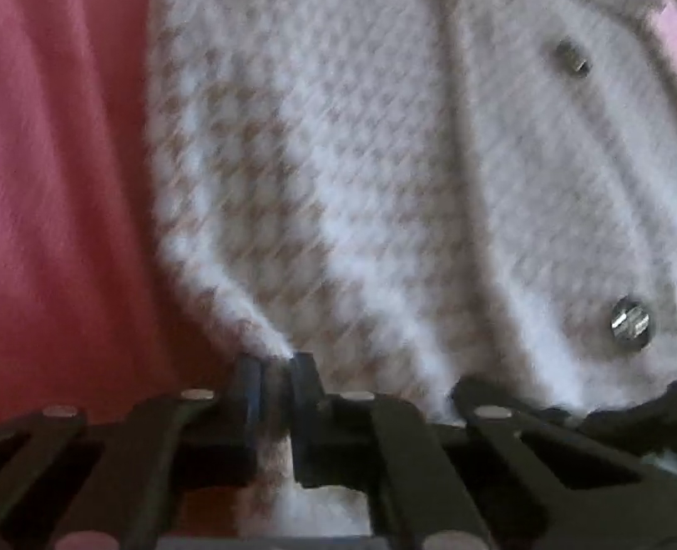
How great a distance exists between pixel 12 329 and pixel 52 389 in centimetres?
2.1

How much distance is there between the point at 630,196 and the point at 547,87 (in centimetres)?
8.2

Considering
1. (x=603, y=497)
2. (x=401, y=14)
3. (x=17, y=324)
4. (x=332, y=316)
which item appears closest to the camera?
(x=603, y=497)

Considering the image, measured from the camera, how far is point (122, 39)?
0.689 ft

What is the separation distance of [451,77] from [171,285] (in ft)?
0.634

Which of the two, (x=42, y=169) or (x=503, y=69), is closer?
(x=42, y=169)

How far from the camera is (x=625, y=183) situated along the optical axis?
1.132ft

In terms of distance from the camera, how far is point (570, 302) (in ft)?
0.921

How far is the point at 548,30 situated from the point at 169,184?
0.291 m

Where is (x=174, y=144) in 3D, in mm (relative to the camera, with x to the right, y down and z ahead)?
(-54, -43, 199)

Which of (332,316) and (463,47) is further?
(463,47)

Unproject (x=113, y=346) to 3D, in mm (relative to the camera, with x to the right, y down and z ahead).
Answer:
(-66, 22, 177)

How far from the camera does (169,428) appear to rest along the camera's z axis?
3.50 inches

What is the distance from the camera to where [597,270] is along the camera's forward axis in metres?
0.297

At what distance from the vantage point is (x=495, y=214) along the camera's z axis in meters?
0.272

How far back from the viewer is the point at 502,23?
341 millimetres

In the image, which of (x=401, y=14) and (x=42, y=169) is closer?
(x=42, y=169)

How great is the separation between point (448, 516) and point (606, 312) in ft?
0.820

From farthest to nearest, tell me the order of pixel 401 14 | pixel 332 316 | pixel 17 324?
1. pixel 401 14
2. pixel 332 316
3. pixel 17 324

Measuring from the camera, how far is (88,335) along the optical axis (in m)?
0.174

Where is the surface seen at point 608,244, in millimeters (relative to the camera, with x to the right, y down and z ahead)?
(143, -14, 307)

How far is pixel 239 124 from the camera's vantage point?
0.215m

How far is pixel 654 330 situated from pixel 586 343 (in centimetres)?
4.9
